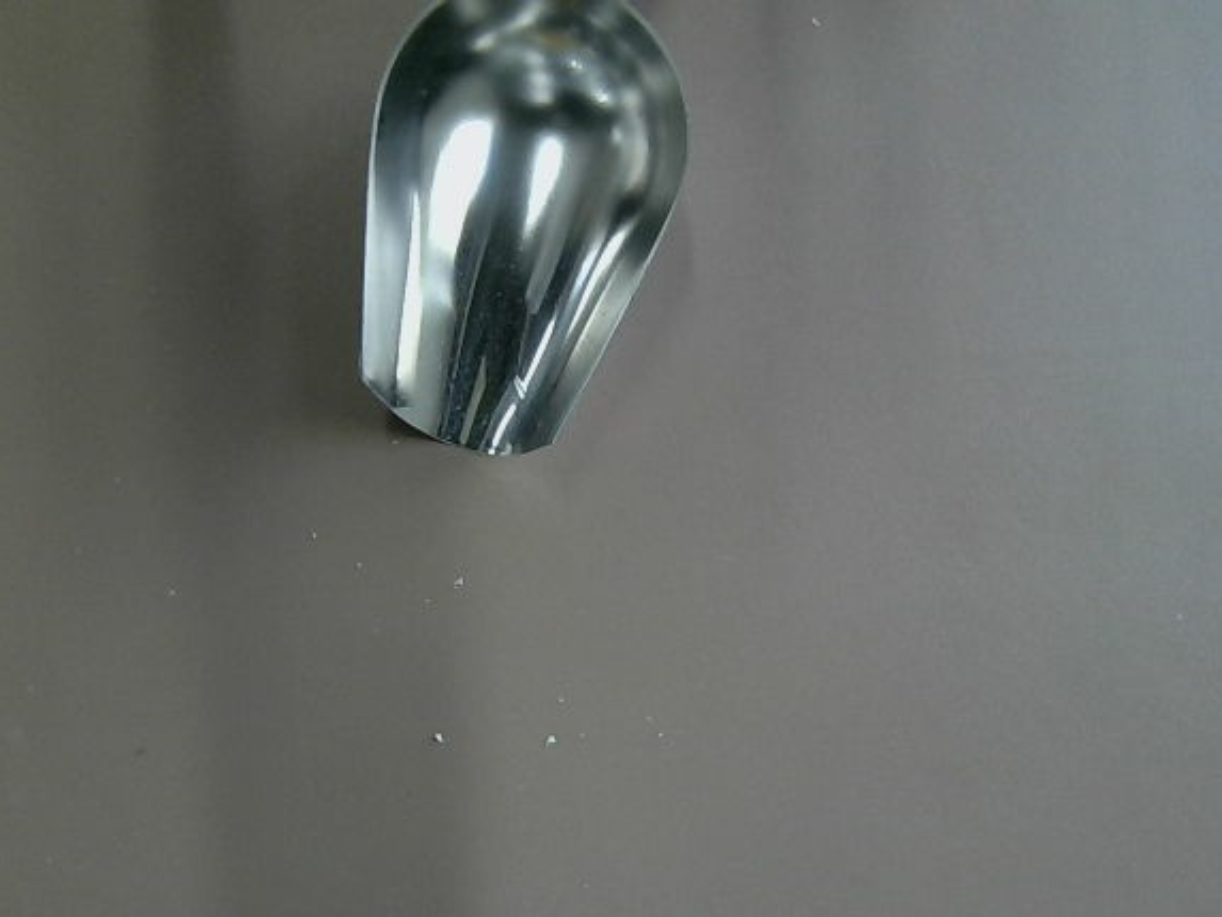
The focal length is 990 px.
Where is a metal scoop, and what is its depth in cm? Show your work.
Position in the image: (529, 143)
Edges: (367, 218), (659, 231)
Span in the image = √((659 - 367)² + (231 - 218)²) = 292 px
Actual span ≈ 9.2 cm
Depth = focal length · actual span / span in the image = 990 · 9.2 / 292 = 31.2 cm
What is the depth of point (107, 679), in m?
0.348
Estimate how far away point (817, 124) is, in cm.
33.5
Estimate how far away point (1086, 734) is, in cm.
34.1
